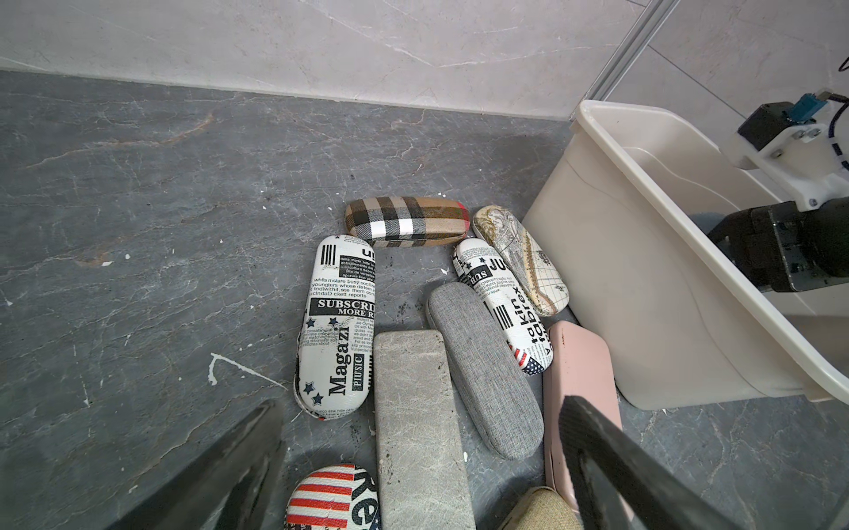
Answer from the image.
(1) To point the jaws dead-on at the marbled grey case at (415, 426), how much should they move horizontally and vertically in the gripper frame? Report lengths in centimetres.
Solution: left by 0.7 cm, down by 13.2 cm
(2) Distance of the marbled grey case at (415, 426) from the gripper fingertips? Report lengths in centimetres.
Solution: 16.0 cm
